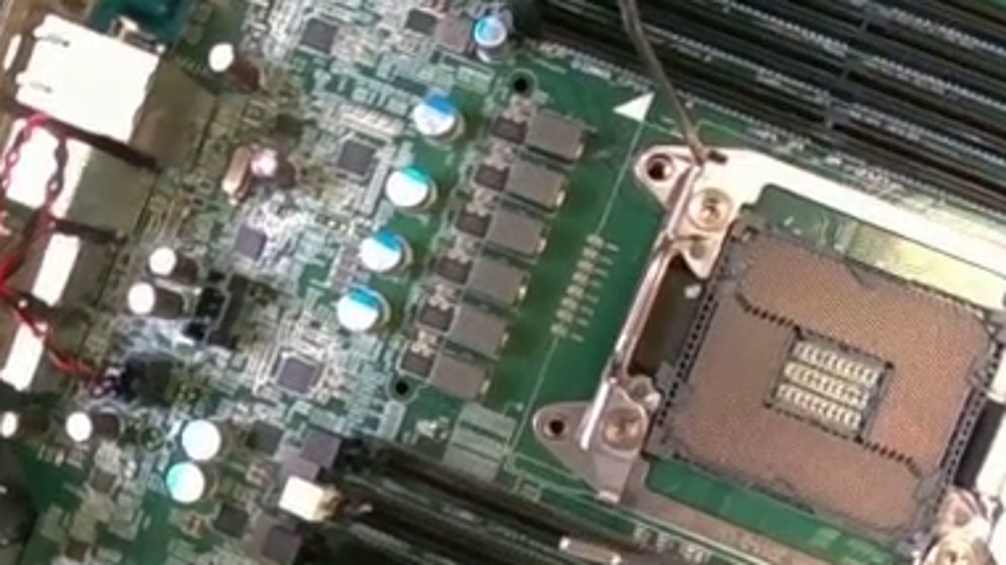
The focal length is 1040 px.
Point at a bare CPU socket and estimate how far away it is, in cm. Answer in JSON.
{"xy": [825, 381], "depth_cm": 20.9}
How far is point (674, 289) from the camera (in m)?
0.21
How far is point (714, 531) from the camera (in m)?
0.21
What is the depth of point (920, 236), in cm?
20.9
